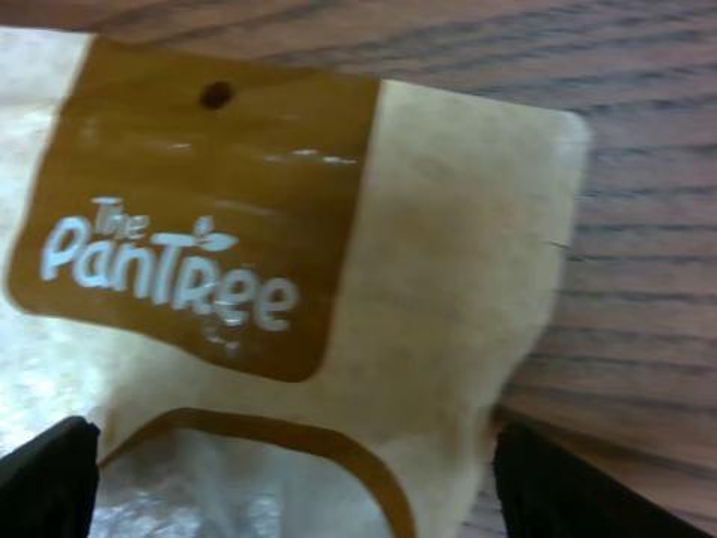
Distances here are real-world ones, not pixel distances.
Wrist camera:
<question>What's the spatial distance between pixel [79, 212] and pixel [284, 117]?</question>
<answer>4.8 cm</answer>
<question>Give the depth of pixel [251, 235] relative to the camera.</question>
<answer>9.7 cm</answer>
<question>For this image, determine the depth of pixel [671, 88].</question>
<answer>10.5 cm</answer>
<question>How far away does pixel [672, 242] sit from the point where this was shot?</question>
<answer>10.7 cm</answer>
